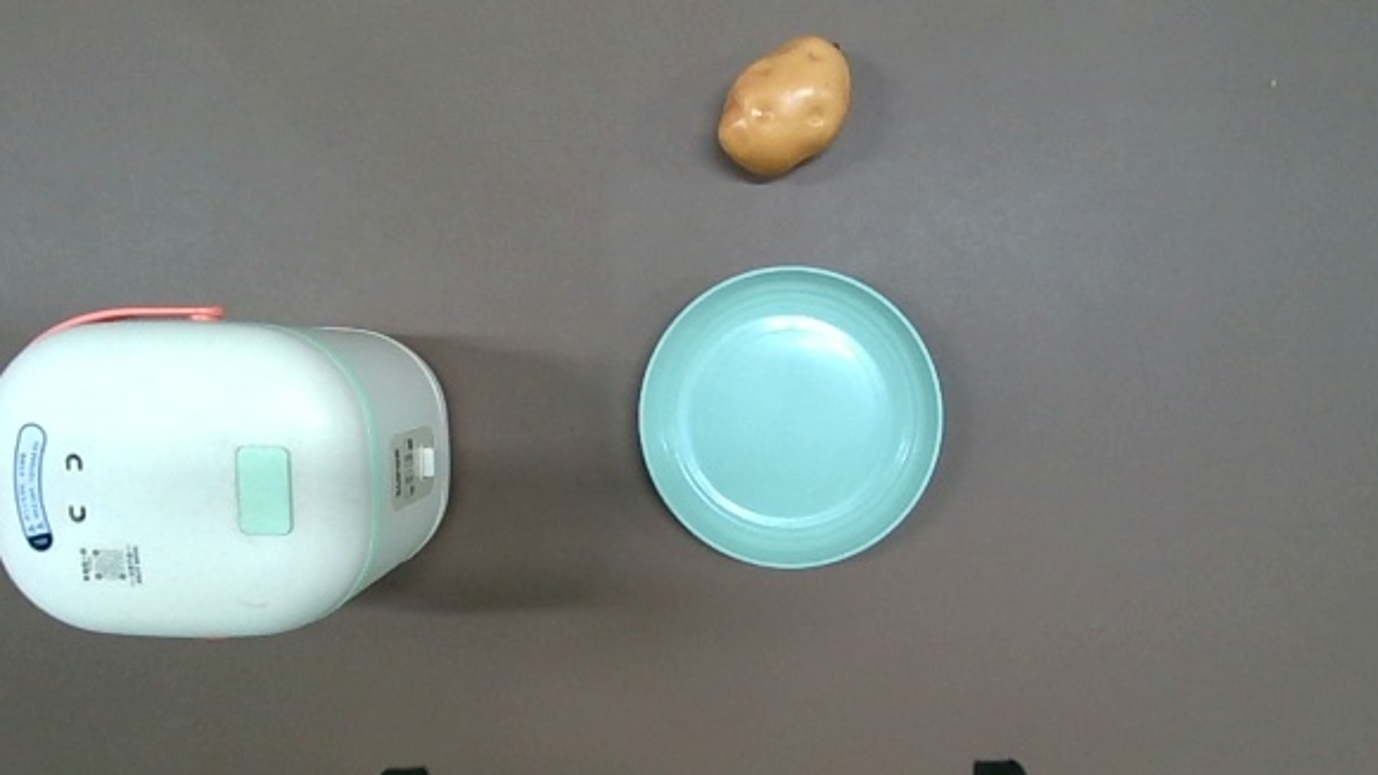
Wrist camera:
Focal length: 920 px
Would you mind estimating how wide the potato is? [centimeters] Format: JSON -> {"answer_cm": 8.9}
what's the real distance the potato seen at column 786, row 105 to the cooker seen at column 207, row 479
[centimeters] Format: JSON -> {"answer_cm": 37.3}
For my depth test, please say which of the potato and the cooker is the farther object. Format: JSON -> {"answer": "potato"}
